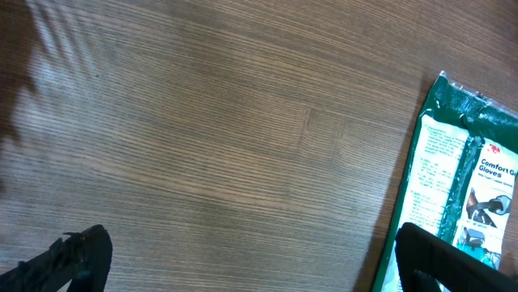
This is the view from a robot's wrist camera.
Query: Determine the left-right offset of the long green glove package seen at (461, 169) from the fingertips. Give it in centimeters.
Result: 20.6 cm to the right
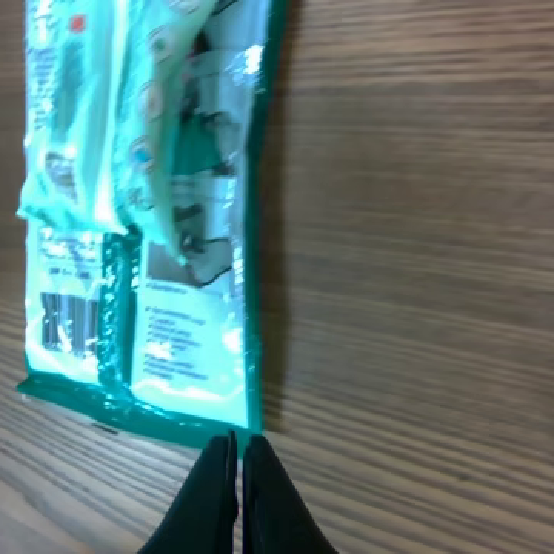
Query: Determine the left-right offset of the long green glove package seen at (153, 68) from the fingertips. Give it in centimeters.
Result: 3.0 cm to the left
